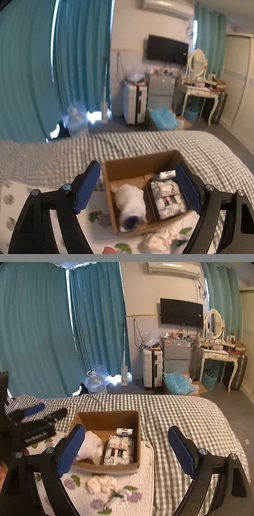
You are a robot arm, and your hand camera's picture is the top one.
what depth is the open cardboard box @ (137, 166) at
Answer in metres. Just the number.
0.344
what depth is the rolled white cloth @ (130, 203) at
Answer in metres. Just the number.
0.229
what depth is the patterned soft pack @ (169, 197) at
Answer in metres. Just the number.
0.249
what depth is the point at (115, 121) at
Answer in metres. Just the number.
2.008
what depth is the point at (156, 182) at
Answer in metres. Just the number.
0.296
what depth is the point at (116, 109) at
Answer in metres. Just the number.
2.110
